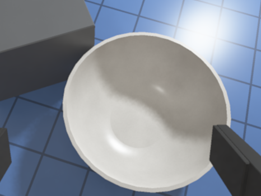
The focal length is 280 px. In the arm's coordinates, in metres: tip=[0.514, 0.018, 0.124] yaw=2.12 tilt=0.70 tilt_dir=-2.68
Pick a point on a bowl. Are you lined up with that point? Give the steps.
Bowl: pixel (144, 111)
Where the gripper would land if lowered vertically: (101, 167)
Gap right in the image ~ 0.045 m
Gap up in the image ~ 0.058 m
Image right, in the arm's axes = (cos(yaw), sin(yaw)) = (cos(2.12), sin(2.12)) = (-0.522, 0.853)
Image up, in the arm's axes = (-sin(yaw), cos(yaw)) = (-0.853, -0.522)
Move = gap right * image right + gap up * image up = 0.045 * (-0.522, 0.853) + 0.058 * (-0.853, -0.522) = (-0.073, 0.008) m
Goal = tip + move = (0.514, 0.018) + (-0.073, 0.008) = (0.441, 0.026) m
Length of the move = sqrt((-0.073)**2 + 0.008**2) = 0.073 m
Lined up (within 0.02 m)? 0.073 >= 0.02, so no
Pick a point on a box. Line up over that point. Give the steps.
Box: pixel (18, 39)
Where the gripper would land if lowered vertically: (101, 167)
Gap right in the image ~ -0.063 m
Gap up in the image ~ 0.088 m
Image right, in the arm's axes = (cos(yaw), sin(yaw)) = (cos(2.12), sin(2.12)) = (-0.522, 0.853)
Image up, in the arm's axes = (-sin(yaw), cos(yaw)) = (-0.853, -0.522)
Move = gap right * image right + gap up * image up = -0.063 * (-0.522, 0.853) + 0.088 * (-0.853, -0.522) = (-0.042, -0.100) m
Goal = tip + move = (0.514, 0.018) + (-0.042, -0.100) = (0.472, -0.082) m
Length of the move = sqrt((-0.042)**2 + (-0.100)**2) = 0.108 m
Lined up to begin with (within 0.02 m)? 0.108 >= 0.02, so no
